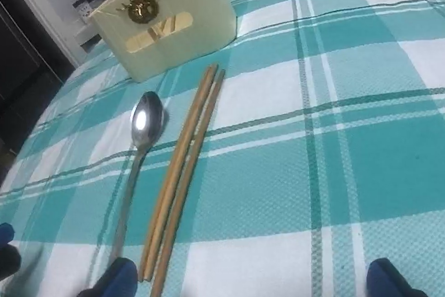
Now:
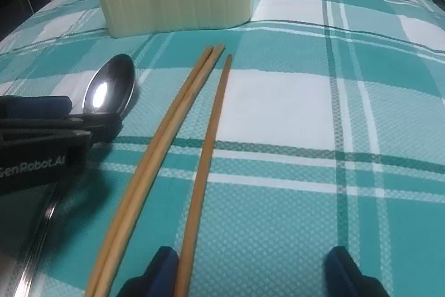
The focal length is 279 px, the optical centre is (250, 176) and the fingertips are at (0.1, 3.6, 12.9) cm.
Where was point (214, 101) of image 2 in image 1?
[213, 105]
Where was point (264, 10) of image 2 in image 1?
[247, 25]
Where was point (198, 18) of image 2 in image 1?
[195, 49]
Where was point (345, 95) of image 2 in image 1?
[310, 68]
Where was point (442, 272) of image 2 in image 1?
[402, 170]
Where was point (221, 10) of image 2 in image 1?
[210, 38]
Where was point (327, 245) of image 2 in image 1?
[300, 170]
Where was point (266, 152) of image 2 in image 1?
[253, 125]
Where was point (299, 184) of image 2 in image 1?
[278, 138]
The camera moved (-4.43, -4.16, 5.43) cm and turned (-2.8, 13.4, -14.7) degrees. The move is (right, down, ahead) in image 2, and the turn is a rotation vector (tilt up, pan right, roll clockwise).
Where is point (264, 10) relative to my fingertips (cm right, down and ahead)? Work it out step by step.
Same point in image 1: (247, 25)
Lens distortion: large, but it has little effect on this depth
Corrected for the turn = (247, 25) rotated by (2.8, -13.4, 14.7) degrees = (223, 1)
Shift in x = 223 - 264 = -41 px
Pixels from centre = 223 - 250 = -27 px
Depth = (focal length * move right - pixels from centre * move ahead) / shift = (279 * (-4.43) - (-27) * 5.43) / (-41) = (-1235.97 - (-146.61)) / (-41) = -1089.36 / (-41) = 26.6 cm
Right of the camera ~ 1.5 cm
Down from the camera ~ -18.1 cm
Offset = (right, down, depth) - fingertips = (1.5, -18.1, 26.6) - (0.1, 3.6, 12.9) = (1.4, -21.7, 13.7) cm
Between the fingers? no
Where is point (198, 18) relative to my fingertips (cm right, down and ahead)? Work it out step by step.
Same point in image 1: (195, 49)
Lens distortion: too large to triangulate
Estimated depth ~ 23.8 cm
Right of the camera ~ -5.2 cm
Down from the camera ~ -15.4 cm
Offset = (right, down, depth) - fingertips = (-5.2, -15.4, 23.8) - (0.1, 3.6, 12.9) = (-5.3, -19.0, 10.9) cm
Between the fingers? no
